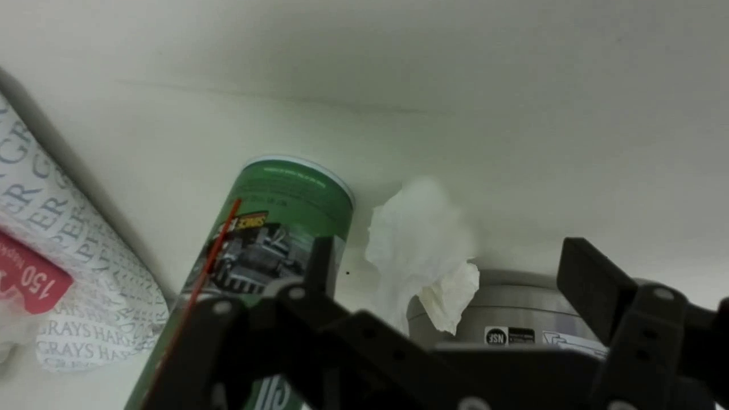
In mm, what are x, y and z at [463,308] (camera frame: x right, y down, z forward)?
(48, 51, 208)

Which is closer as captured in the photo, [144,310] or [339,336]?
[339,336]

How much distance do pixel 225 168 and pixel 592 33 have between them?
0.175 meters

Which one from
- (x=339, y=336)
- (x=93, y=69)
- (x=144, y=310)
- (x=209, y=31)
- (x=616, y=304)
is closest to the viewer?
(x=339, y=336)

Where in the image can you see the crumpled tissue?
(421, 239)

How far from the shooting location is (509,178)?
0.609 feet

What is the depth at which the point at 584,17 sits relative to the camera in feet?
0.404

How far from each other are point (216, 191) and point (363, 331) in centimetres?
17.6

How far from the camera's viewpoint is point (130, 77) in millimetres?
180

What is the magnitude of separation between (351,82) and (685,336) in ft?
0.430

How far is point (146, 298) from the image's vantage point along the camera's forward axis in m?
0.328

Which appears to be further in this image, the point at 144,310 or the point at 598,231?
the point at 144,310

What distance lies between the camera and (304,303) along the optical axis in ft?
0.364

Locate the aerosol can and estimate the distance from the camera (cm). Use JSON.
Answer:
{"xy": [290, 200], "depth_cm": 19.1}

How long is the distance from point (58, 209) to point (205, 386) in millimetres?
207

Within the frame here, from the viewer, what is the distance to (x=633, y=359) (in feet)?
0.270

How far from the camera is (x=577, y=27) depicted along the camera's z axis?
12.6 centimetres

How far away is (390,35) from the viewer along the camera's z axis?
0.140 m

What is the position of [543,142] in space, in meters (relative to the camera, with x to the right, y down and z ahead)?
(0.069, -0.025, 0.165)
